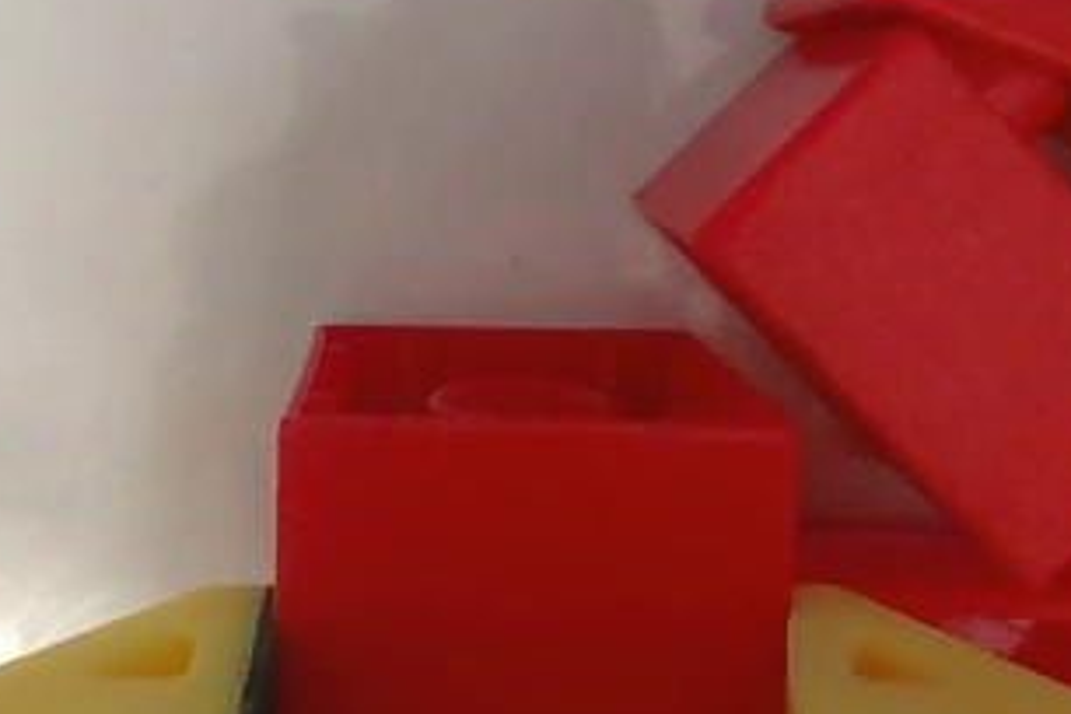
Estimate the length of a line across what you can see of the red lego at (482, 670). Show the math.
Actual size ~ 2.8 cm
Opposite edges: (281, 670), (782, 670)
Size in the image = 782 - 281 = 501 px
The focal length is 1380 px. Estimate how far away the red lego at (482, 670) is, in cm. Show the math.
Distance from the camera = focal length * actual size / size in the image = 1380 * 2.8 / 501 = 7.7 cm
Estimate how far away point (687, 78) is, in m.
0.114
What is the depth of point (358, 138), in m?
0.113
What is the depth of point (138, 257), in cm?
11.4
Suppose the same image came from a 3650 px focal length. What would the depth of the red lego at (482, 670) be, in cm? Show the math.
Distance from the camera = focal length * actual size / size in the image = 3650 * 2.8 / 501 = 20.4 cm
